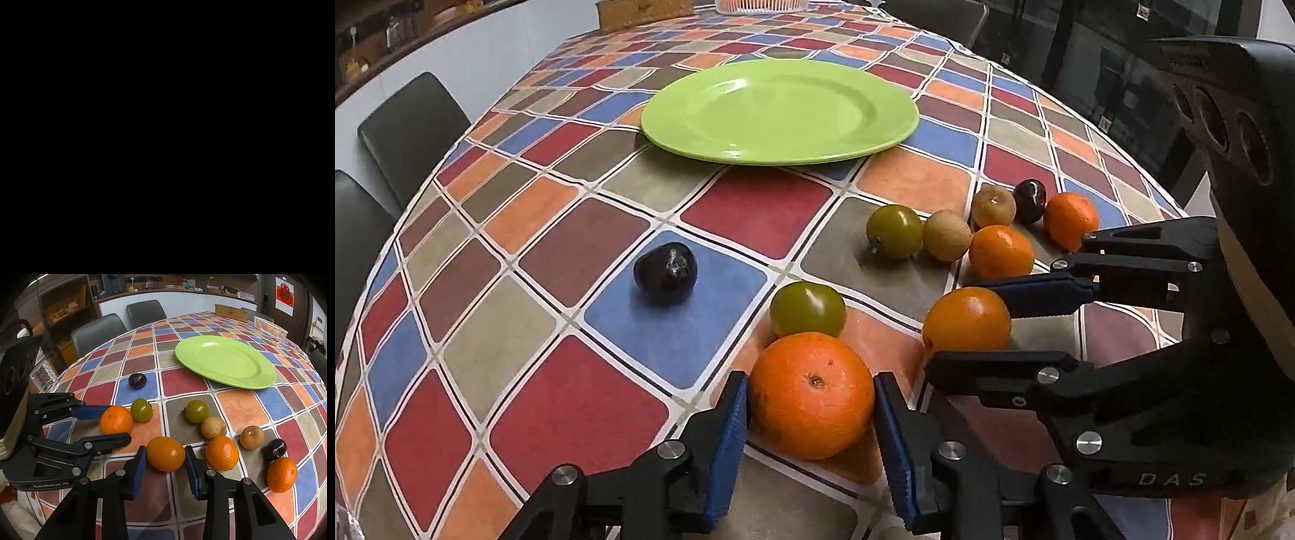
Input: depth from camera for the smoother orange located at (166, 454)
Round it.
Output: 10 cm
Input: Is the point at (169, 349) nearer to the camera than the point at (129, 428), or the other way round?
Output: the point at (129, 428)
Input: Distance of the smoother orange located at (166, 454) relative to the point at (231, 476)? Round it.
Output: 7 cm
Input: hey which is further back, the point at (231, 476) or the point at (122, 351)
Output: the point at (122, 351)
